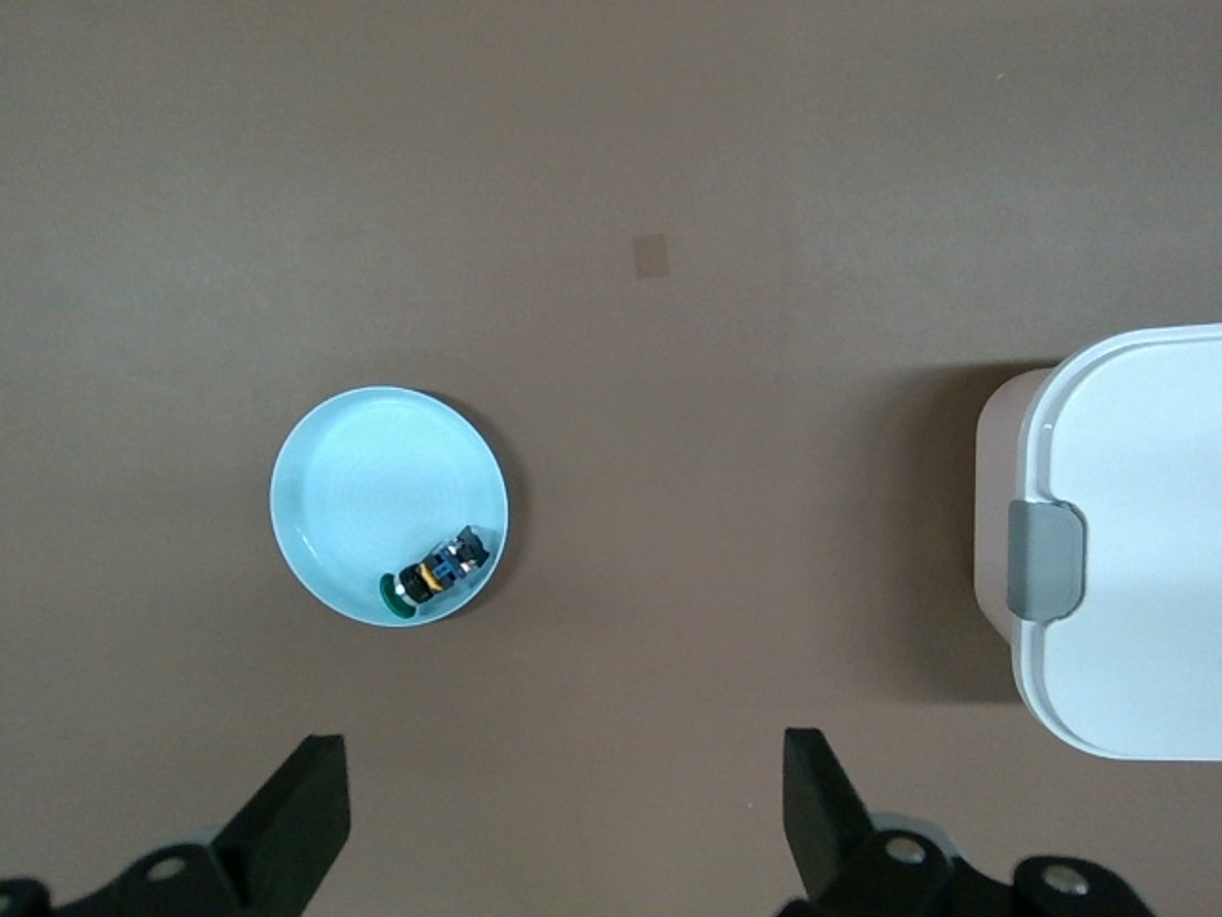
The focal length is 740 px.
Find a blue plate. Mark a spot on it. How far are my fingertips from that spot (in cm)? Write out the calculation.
Where the fingertips would meet: at (570, 746), depth ≈ 16.4 cm
Blue plate: at (363, 478), depth ≈ 57.0 cm
Forward = object depth - fingertip depth = 57.0 - 16.4 = 40.6 cm
Right of the fingertips ≈ -18.5 cm
Down from the fingertips ≈ -5.3 cm
Straight-line distance = √(forward² + right² + down²) = √(40.6² + (-18.5)² + (-5.3)²) = 44.9 cm
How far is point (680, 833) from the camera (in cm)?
59.5
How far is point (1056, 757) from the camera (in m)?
0.56
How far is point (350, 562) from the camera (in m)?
0.58
